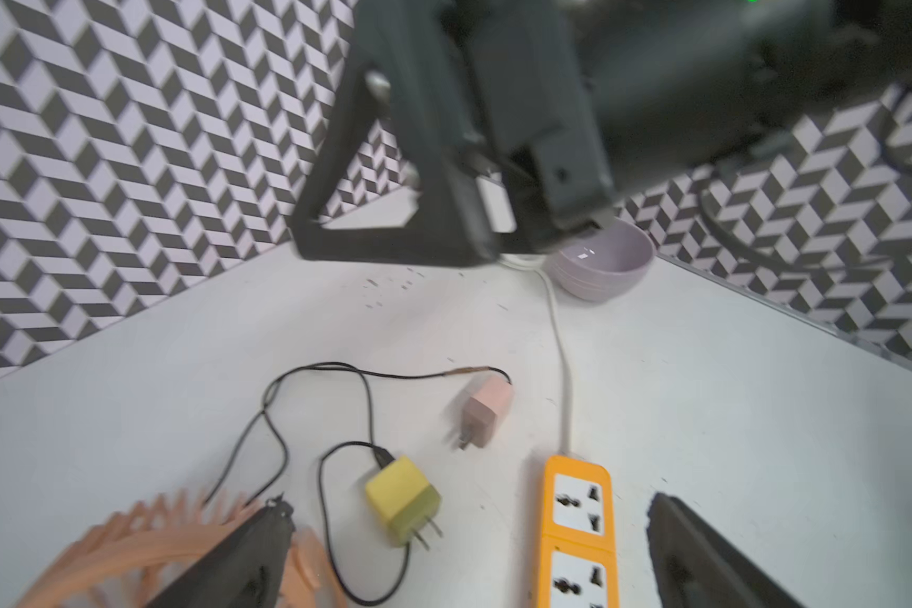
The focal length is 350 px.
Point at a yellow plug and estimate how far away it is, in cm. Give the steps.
Location: (402, 502)
Edges: (383, 525), (432, 487)
Size in pixels = √((432 - 383)² + (525 - 487)²) = 62 px
Actual size ≈ 4.0 cm
Depth = focal length · actual size / size in pixels = 350 · 4.0 / 62 = 22.6 cm
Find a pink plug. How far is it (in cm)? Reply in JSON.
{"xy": [484, 414], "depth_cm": 27.9}
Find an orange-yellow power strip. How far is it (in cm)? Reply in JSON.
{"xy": [577, 528], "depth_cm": 23.4}
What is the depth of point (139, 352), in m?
0.370
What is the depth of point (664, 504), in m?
0.084
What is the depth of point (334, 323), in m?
0.388
